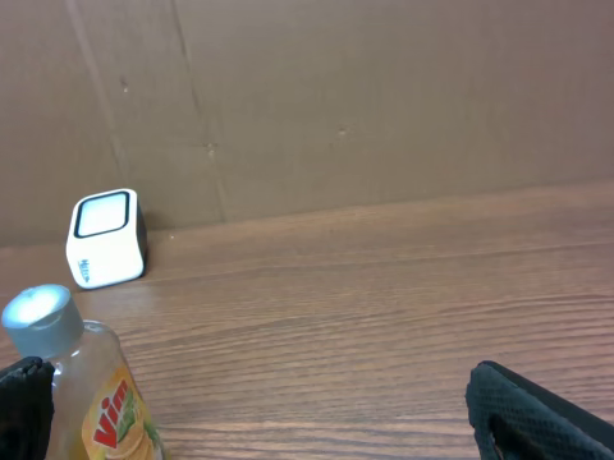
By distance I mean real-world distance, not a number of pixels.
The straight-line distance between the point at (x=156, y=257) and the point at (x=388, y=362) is 36.5 centimeters.
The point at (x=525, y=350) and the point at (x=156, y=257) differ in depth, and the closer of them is the point at (x=525, y=350).
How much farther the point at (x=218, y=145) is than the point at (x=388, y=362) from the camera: 25.2 centimeters.
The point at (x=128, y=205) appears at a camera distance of 54.5 centimeters.
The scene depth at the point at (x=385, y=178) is 60.9 centimeters.
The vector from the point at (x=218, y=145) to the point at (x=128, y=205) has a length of 15.4 centimeters.
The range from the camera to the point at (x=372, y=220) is 58.3 centimeters.
